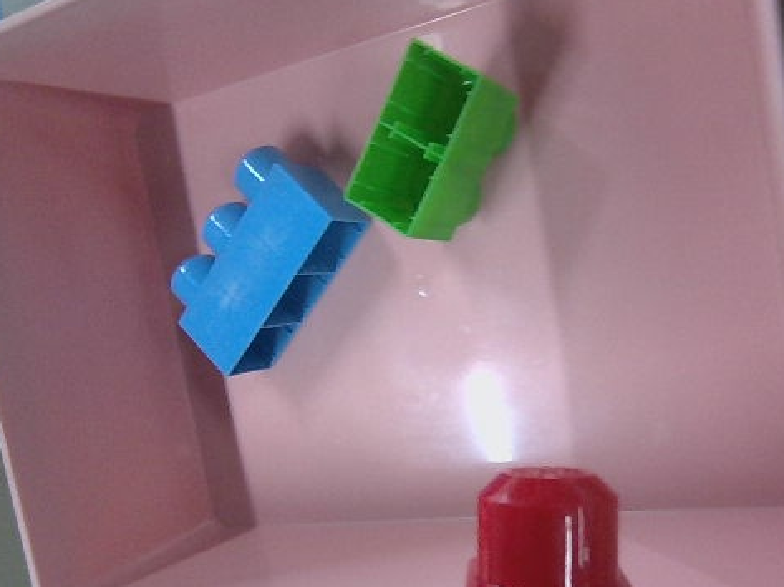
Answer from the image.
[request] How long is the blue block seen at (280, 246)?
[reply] 9.8 centimeters
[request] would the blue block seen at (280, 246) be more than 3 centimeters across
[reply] Yes
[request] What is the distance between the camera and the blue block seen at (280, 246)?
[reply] 33.6 centimeters
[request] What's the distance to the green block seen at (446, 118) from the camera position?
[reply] 29.8 centimeters
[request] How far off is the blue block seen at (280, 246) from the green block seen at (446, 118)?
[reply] 9.4 centimeters
